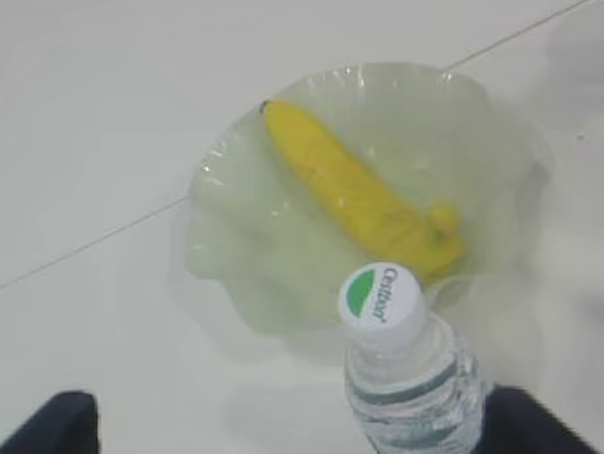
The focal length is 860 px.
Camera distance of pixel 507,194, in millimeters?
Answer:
523 millimeters
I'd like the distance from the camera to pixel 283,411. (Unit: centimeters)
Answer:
51.0 centimeters
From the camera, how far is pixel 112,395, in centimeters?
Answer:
55.3 centimeters
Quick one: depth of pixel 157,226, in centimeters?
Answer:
63.5 centimeters
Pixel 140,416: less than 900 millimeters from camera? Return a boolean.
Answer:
true
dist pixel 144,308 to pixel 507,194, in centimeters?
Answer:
25.3 centimeters
